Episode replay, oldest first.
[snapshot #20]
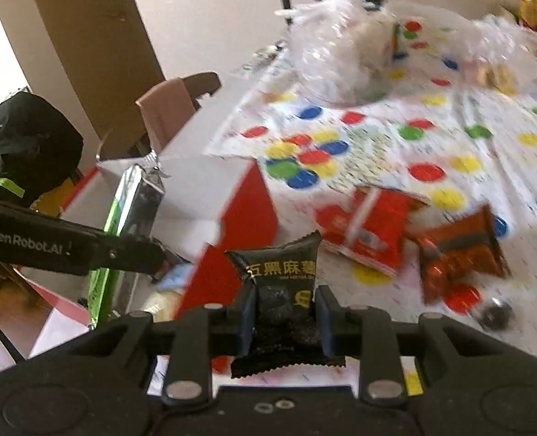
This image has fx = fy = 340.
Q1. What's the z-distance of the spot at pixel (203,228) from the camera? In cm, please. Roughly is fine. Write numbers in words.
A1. forty-seven centimetres

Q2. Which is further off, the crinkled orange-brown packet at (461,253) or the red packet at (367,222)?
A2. the red packet

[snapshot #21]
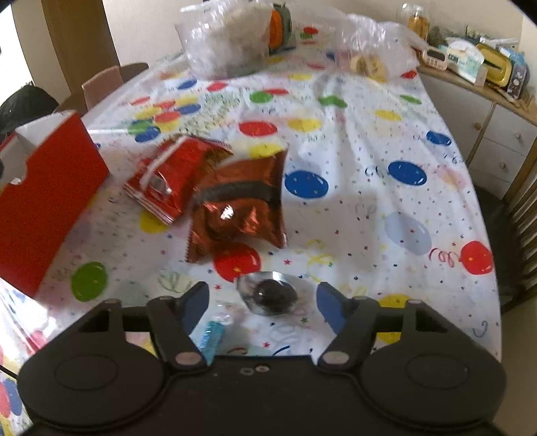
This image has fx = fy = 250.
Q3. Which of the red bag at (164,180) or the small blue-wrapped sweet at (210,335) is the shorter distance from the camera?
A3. the small blue-wrapped sweet

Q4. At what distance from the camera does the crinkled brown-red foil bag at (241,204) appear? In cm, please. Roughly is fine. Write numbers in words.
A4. eighteen centimetres

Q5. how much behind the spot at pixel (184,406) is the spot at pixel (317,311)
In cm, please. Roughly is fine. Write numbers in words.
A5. fourteen centimetres

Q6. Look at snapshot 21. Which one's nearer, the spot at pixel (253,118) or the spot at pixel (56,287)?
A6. the spot at pixel (56,287)

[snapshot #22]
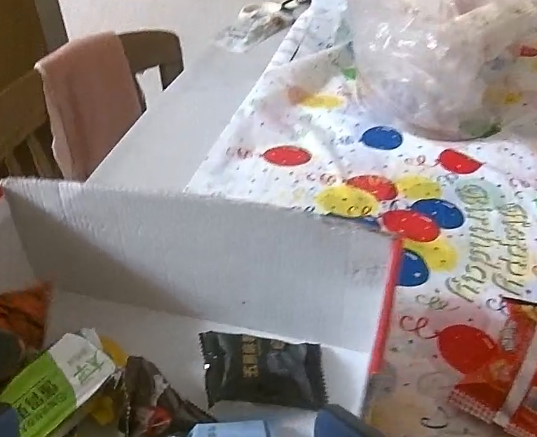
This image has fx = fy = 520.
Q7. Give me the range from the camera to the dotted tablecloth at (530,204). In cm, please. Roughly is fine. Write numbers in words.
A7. forty-eight centimetres

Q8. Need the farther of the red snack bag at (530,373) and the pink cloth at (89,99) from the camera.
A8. the pink cloth

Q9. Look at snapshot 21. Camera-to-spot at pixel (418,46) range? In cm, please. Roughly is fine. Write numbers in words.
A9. thirty-four centimetres

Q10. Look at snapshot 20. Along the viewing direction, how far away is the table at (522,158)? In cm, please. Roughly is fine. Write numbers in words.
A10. forty centimetres

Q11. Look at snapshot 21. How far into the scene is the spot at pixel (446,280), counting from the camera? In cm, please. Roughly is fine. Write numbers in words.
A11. seventeen centimetres

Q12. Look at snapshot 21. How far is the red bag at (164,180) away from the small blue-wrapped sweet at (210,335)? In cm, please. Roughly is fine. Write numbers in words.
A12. sixteen centimetres

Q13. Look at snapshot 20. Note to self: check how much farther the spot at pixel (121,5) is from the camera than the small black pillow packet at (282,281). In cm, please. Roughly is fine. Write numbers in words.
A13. one hundred ninety-eight centimetres

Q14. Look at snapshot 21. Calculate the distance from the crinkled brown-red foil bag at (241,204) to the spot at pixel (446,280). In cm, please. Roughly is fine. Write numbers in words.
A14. nineteen centimetres

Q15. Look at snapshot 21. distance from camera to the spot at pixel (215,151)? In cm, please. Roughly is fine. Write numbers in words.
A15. twenty-five centimetres

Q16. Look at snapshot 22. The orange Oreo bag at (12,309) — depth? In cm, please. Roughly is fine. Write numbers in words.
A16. thirty centimetres

